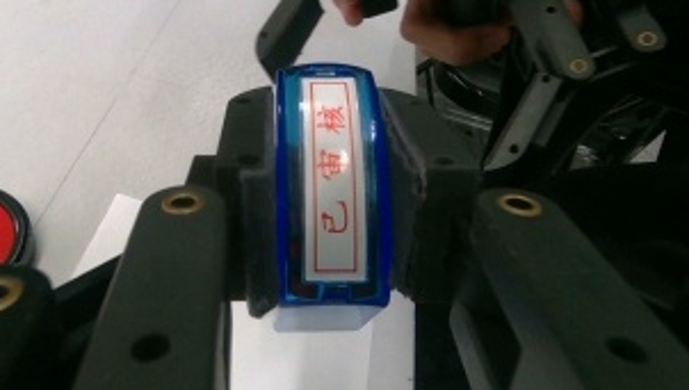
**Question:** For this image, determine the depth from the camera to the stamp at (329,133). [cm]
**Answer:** 10.0 centimeters

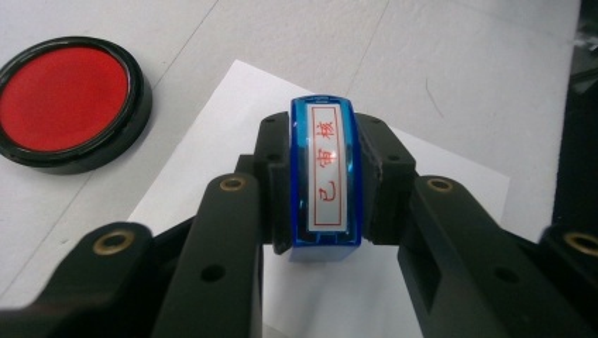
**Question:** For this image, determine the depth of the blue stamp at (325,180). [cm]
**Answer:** 9.3 centimeters

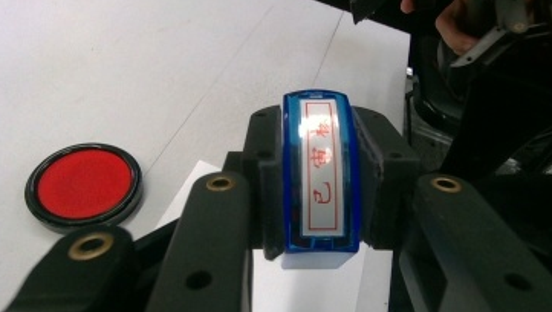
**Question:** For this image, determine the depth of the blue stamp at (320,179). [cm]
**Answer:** 9.6 centimeters

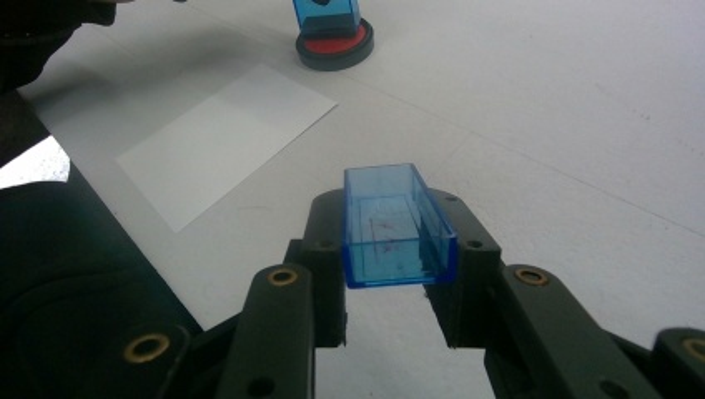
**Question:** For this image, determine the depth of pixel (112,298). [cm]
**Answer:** 20.4 centimeters

